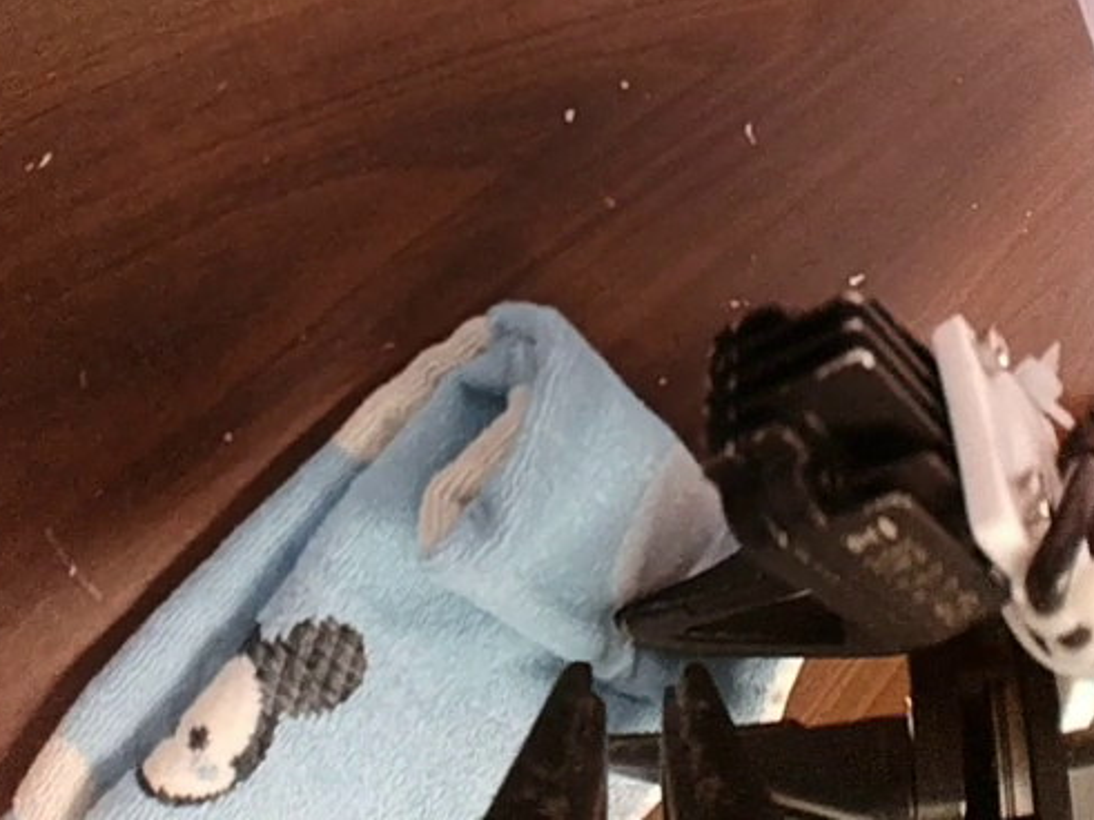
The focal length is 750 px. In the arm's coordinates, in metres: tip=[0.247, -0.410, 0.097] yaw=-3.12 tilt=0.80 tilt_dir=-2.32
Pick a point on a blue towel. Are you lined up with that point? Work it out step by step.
Blue towel: pixel (357, 662)
Spot straight below the gripper: (474, 604)
Gap right in the picture ≈ -0.021 m
Gap up in the picture ≈ -0.015 m
Picture right, in the arm's axes = (cos(yaw), sin(yaw)) = (cos(-3.12), sin(-3.12)) = (-1.000, -0.022)
Picture up, in the arm's axes = (-sin(yaw), cos(yaw)) = (0.022, -1.000)
Move = gap right × picture right + gap up × picture up = -0.021 × (-1.000, -0.022) + (-0.015) × (0.022, -1.000) = (0.021, 0.015) m
Goal = tip + move = (0.247, -0.410) + (0.021, 0.015) = (0.268, -0.395) m
Length of the move = √(0.021² + 0.015²) = 0.026 m
Lined up (within 0.02 m)? 0.026 ≥ 0.02, so no
